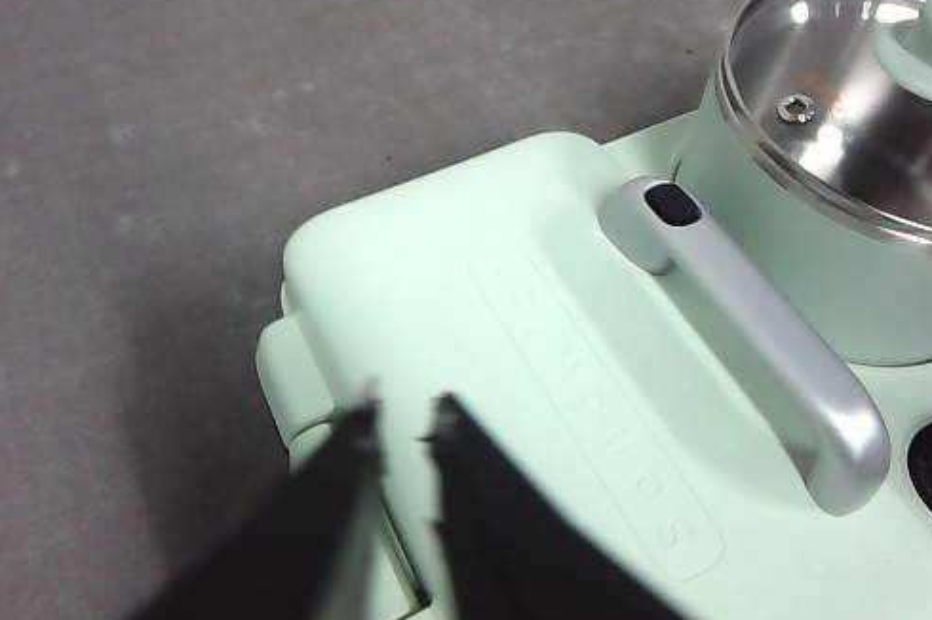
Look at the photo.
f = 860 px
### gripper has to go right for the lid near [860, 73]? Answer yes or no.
Yes.

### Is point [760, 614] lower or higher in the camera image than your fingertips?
Lower.

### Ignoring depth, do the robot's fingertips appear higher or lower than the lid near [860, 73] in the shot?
Lower.

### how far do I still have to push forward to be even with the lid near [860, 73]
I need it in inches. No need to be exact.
10 inches.

